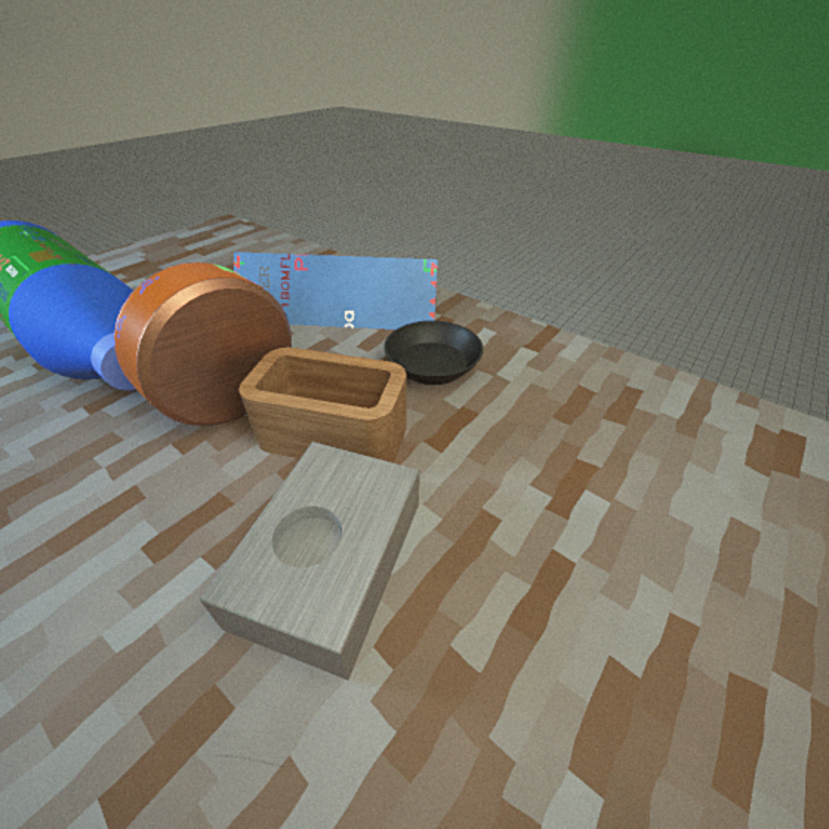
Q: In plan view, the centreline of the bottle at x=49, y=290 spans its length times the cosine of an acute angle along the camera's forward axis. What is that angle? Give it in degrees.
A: 49°
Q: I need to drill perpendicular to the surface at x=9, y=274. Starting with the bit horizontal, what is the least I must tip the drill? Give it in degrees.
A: 58°
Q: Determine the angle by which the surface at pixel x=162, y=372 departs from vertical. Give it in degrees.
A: 0°
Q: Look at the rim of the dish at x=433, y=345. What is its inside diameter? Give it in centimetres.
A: 6.3cm
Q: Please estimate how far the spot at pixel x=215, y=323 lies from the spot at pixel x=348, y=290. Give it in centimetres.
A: 13.6cm
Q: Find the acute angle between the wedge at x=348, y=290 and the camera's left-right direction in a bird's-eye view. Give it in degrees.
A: 4°
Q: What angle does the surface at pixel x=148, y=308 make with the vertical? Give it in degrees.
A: 57°
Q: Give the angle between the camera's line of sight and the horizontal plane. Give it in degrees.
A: 43°
